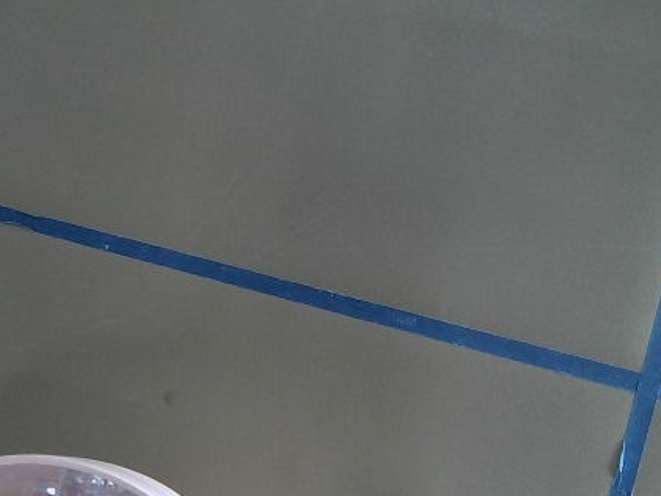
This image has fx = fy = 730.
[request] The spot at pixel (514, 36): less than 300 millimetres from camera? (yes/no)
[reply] no
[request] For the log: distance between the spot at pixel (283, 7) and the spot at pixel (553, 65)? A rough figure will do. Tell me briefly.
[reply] About 147 millimetres, straight-line.
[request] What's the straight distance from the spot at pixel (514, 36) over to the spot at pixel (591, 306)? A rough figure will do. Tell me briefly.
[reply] About 145 millimetres apart.
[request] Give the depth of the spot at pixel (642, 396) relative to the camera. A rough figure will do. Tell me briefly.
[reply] About 361 millimetres from the camera.
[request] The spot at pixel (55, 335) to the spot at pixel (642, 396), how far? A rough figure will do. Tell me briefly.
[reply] 309 millimetres or so.
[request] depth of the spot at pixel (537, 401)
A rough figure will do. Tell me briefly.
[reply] Around 366 millimetres.
